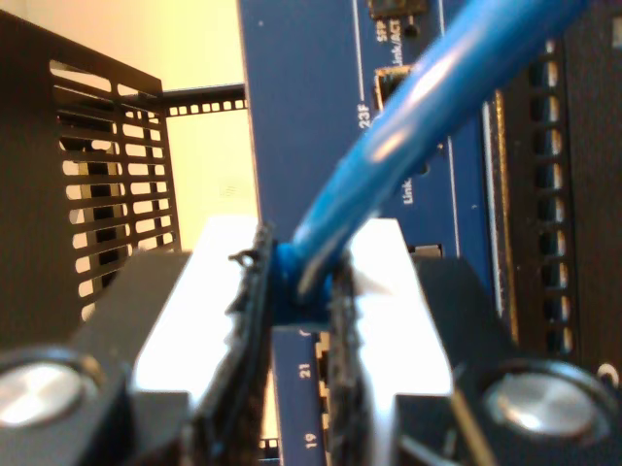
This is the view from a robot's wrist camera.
Quick one: depth of the dark blue switch at column 302, row 116? [centimetres] Tell me briefly.
It's 11.6 cm away.
Quick one: depth of point column 541, row 241? [centimetres] Tell me briefly.
It's 10.4 cm away.
Quick one: depth of point column 400, row 205? [centimetres] Tell me briefly.
It's 11.6 cm away.
Quick one: depth of point column 507, row 106? [centimetres] Tell me briefly.
It's 10.2 cm away.
Quick one: depth of point column 165, row 228? [centimetres] Tell me briefly.
It's 53.3 cm away.
Quick one: depth of point column 502, row 148? [centimetres] Tell me briefly.
It's 10.3 cm away.
What depth does the camera see point column 174, row 325 at? [centimetres] Tell me briefly.
Roughly 7.5 cm.
